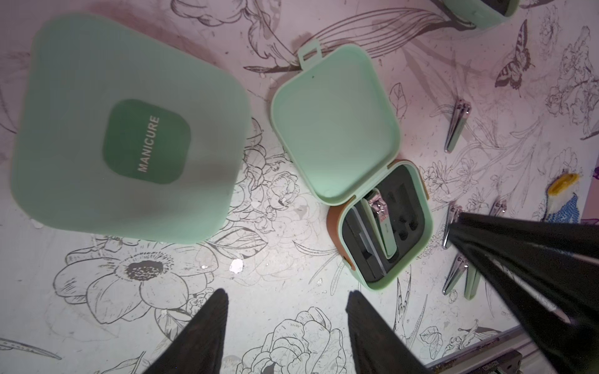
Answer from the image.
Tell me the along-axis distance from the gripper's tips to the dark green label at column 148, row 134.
around 5.6 cm
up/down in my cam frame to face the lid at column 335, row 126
up
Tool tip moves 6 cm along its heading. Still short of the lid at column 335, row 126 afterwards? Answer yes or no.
yes
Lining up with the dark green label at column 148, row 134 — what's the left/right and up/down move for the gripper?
8.0 cm to the left, 5.8 cm up
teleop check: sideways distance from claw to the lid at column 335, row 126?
4.2 cm to the right
